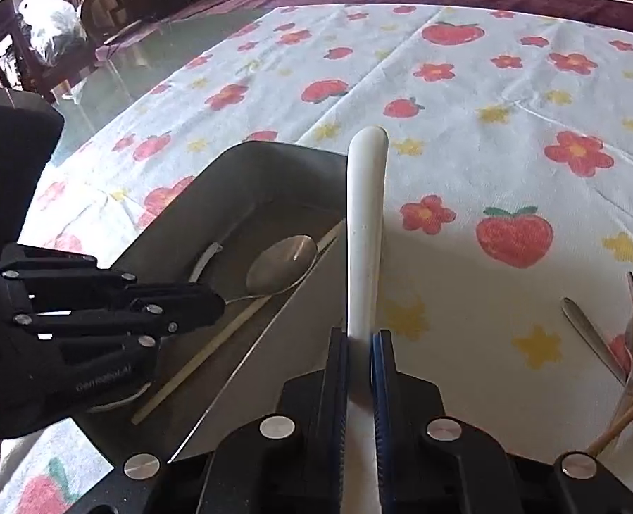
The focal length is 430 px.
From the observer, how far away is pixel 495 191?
0.914 ft

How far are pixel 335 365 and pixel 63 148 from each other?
605mm

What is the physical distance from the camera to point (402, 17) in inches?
21.24

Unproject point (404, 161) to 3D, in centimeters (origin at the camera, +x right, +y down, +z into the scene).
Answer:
(6.7, -7.3, 32.3)

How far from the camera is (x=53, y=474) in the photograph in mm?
216

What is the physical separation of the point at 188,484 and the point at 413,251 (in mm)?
214

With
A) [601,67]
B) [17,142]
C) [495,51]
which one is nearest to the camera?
[17,142]

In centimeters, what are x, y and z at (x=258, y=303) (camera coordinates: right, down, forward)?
(-3.6, 2.8, 26.6)

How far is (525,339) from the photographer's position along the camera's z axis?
0.20 m

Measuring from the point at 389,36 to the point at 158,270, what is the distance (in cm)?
41.7

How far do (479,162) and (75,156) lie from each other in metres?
0.49

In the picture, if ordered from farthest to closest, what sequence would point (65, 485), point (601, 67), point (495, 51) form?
1. point (495, 51)
2. point (601, 67)
3. point (65, 485)

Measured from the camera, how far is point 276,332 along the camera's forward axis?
0.622 feet

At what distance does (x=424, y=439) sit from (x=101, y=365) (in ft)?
0.37

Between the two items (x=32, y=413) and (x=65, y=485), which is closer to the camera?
(x=32, y=413)

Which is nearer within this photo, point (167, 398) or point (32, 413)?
point (32, 413)

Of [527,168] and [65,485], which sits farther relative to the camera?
[527,168]

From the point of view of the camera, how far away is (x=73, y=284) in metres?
0.19

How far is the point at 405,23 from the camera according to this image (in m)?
0.52

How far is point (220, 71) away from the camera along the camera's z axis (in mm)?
552

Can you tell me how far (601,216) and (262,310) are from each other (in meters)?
0.23

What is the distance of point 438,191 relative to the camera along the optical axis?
11.49 inches

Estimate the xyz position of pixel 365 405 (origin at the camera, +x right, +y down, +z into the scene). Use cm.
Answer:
(1.3, 4.2, 11.8)
